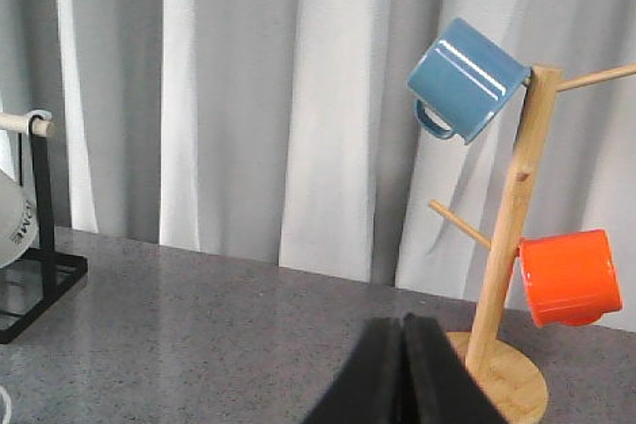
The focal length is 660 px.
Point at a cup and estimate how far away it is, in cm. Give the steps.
Position in the image: (464, 79)
Edge pixels: (423, 55), (495, 113)
Span in pixels = sqrt((495 - 423)^2 + (113 - 55)^2) = 92 px
Physical span ≈ 6.6 cm
Depth = focal length * physical span / span in pixels = 660 * 6.6 / 92 = 47.3 cm
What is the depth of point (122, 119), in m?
0.72
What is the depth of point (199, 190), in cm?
71.5
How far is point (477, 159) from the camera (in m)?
0.66
